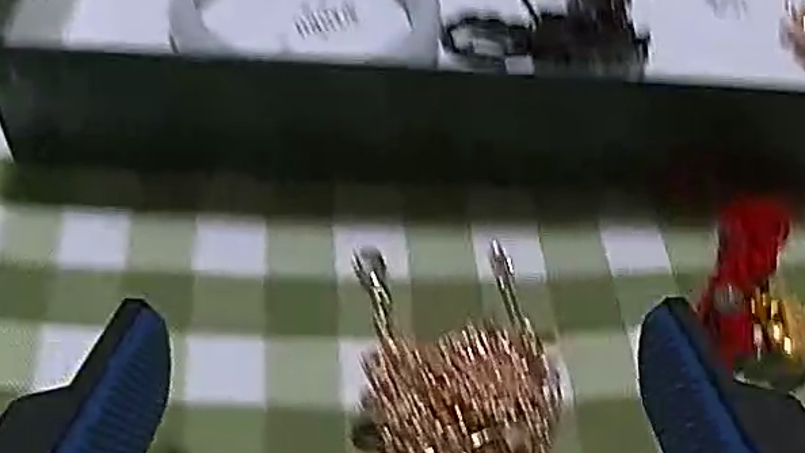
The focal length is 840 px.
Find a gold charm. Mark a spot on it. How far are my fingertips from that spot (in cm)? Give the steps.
Where the fingertips would meet: pixel (407, 323), depth ≈ 13.1 cm
Gold charm: pixel (464, 406), depth ≈ 14.3 cm
Ahead = object depth - fingertip depth = 14.3 - 13.1 = 1.2 cm
Right of the fingertips ≈ 1.0 cm
Down from the fingertips ≈ 1.9 cm
Distance = √(ahead² + right² + down²) = √(1.2² + 1.0² + 1.9²) = 2.5 cm
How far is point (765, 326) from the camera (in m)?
0.16
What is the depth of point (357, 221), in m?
0.17
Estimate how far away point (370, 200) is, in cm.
17.9
